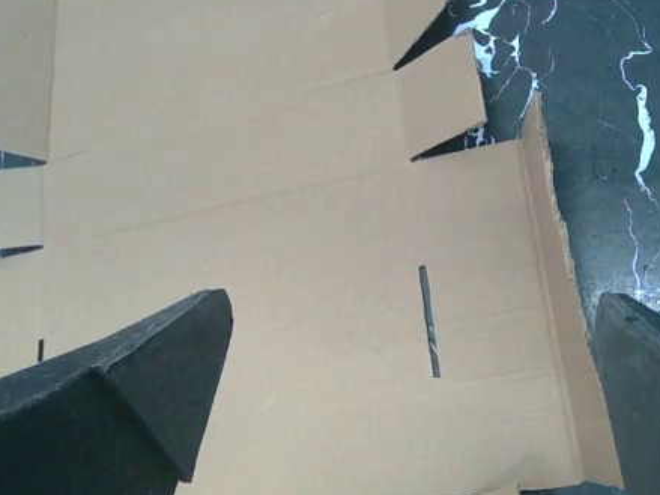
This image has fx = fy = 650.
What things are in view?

Flattened cardboard, a dark marbled surface, two dark gripper fingers

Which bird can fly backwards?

The hummingbird

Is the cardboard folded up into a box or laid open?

It is laid open and mostly flat, with its right edge bent up.

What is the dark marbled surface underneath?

The dark marbled surface is under the cardboard.

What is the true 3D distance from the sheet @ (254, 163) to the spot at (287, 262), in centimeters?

6.9 cm

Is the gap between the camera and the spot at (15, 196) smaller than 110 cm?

yes

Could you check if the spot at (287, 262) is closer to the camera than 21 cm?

no

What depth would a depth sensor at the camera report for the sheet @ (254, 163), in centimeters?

41.4 cm

